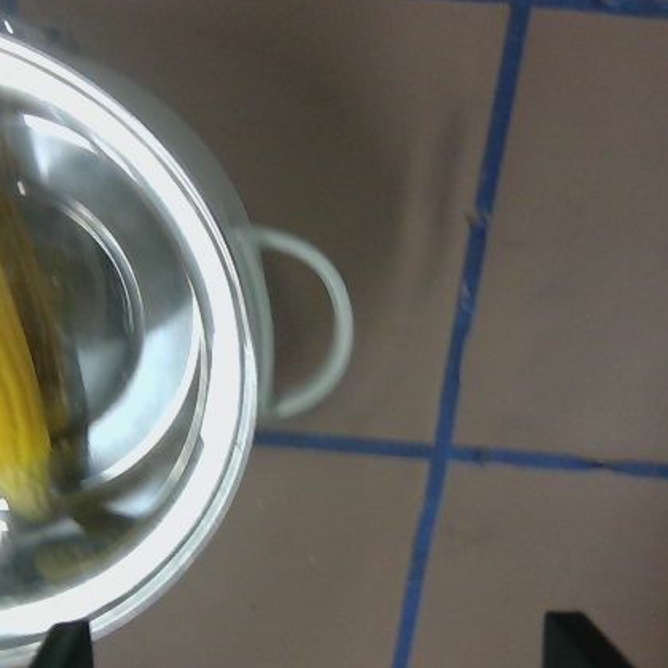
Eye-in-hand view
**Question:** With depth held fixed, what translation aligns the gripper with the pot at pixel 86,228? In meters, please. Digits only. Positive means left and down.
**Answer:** (+0.091, -0.100)

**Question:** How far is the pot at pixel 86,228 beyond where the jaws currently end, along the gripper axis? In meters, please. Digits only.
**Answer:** 0.190

